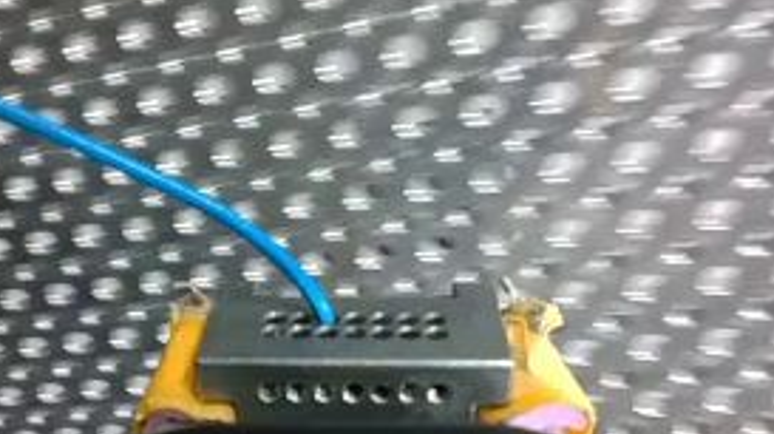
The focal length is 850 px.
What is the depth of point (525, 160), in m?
0.248
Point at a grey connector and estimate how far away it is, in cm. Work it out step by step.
Location: (364, 370)
Edge pixels: (197, 354), (511, 354)
Size in pixels = 511 − 197 = 314 px
Physical size ≈ 4.1 cm
Distance = focal length × physical size ÷ size in pixels = 850 × 4.1 ÷ 314 = 11.1 cm
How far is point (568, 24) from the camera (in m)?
0.229
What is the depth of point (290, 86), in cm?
25.5
